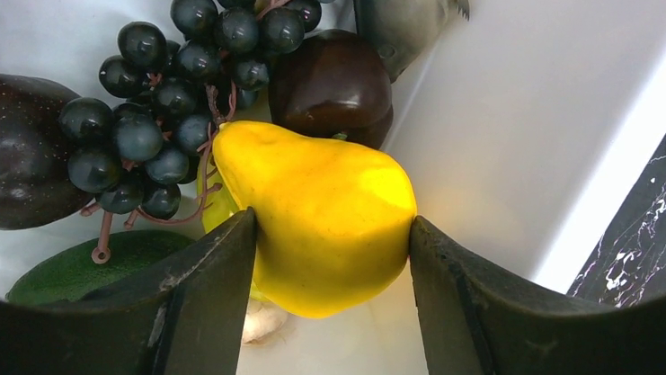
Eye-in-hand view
[request] How far should the jaws open to grab the yellow pear at pixel (326,191)? No need to be exact.
[reply] 6 centimetres.
[request] Estimate the camera's range to the aubergine at pixel (22,195). No need to be exact.
[reply] 14 centimetres.
[request] the depth at the yellow pear at pixel (326,191)? No need to be exact.
[reply] 13 centimetres.
